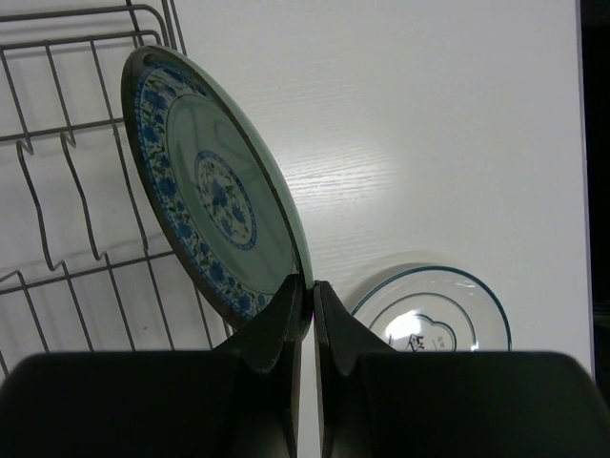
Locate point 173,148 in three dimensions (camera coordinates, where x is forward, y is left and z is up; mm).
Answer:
(200, 74, 46)

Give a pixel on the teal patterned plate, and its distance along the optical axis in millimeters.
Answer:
[214, 196], 192 millimeters

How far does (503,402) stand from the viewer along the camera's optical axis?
3.1cm

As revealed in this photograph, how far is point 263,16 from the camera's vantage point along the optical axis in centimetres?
32.1

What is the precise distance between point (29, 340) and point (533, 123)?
518 mm

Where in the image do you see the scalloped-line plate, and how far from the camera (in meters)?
(429, 309), 0.386 meters

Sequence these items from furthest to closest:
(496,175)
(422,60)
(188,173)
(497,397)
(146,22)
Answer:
1. (496,175)
2. (422,60)
3. (146,22)
4. (188,173)
5. (497,397)

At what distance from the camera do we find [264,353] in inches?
3.04

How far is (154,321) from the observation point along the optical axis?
0.325 metres

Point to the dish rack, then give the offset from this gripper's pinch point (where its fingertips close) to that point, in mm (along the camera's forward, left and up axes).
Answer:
(67,143), offset (146, 192, 93)

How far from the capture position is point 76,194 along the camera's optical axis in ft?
0.983

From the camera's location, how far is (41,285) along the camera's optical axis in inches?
11.81

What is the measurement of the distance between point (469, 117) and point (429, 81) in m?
0.056

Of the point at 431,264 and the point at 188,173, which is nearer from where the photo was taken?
the point at 188,173

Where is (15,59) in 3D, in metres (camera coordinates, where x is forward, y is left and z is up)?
(0.281, 0.224, 0.131)

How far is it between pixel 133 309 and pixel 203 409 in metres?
0.322

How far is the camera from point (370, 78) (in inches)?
13.72

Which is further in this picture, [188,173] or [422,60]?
[422,60]

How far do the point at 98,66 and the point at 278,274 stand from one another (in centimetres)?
24.7

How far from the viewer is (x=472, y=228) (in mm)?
391
